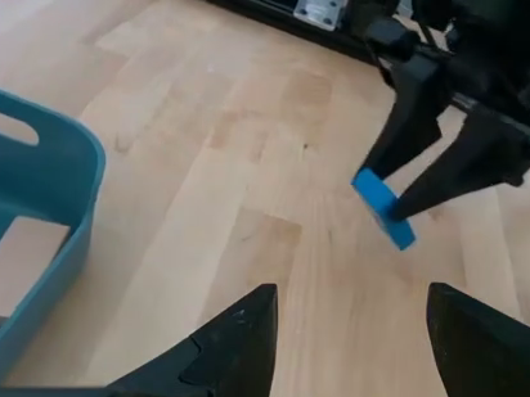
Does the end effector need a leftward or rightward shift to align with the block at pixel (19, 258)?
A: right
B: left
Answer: B
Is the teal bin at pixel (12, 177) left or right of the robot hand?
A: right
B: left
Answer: B
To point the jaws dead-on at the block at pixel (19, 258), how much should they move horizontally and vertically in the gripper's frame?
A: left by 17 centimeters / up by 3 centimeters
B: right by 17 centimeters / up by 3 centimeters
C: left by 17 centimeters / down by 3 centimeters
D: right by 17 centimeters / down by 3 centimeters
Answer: C
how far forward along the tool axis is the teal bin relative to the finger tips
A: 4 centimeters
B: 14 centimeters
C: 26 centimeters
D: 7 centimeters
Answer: B
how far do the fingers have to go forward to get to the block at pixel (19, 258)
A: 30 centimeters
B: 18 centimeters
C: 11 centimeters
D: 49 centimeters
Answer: C
